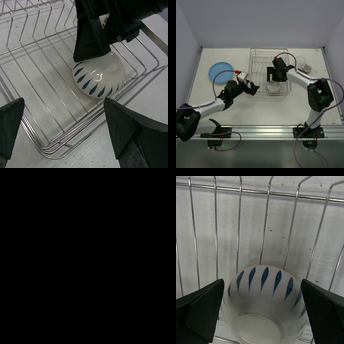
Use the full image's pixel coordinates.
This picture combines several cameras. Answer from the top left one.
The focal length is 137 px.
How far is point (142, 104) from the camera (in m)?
0.334
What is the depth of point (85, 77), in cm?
25.0
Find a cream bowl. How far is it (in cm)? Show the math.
Location: (98, 82)
Edges: (77, 85), (125, 69)
Size in pixels = sqrt((125 - 77)^2 + (85 - 69)^2) = 51 px
Physical size: about 10.0 cm
Depth = focal length * physical size / size in pixels = 137 * 10.0 / 51 = 26.9 cm
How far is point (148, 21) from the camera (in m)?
0.507
